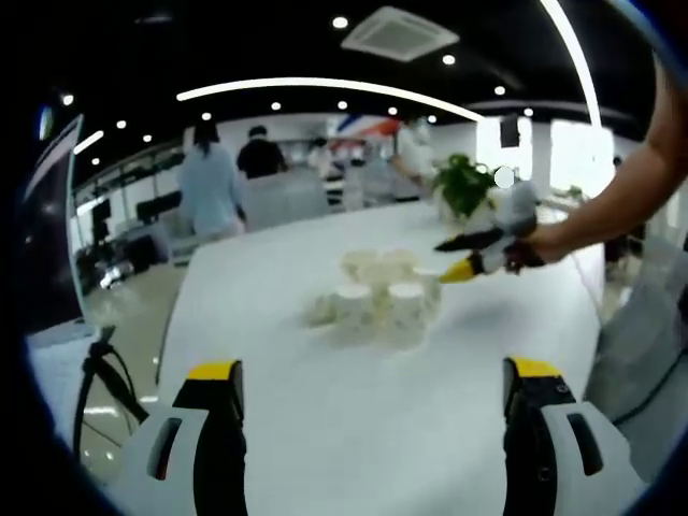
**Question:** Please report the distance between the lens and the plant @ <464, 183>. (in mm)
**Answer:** 756 mm

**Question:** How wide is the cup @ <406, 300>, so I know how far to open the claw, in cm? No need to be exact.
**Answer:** 5 cm

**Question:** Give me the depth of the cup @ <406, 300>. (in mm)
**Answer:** 293 mm

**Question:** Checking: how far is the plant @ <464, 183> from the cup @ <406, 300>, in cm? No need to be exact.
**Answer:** 66 cm

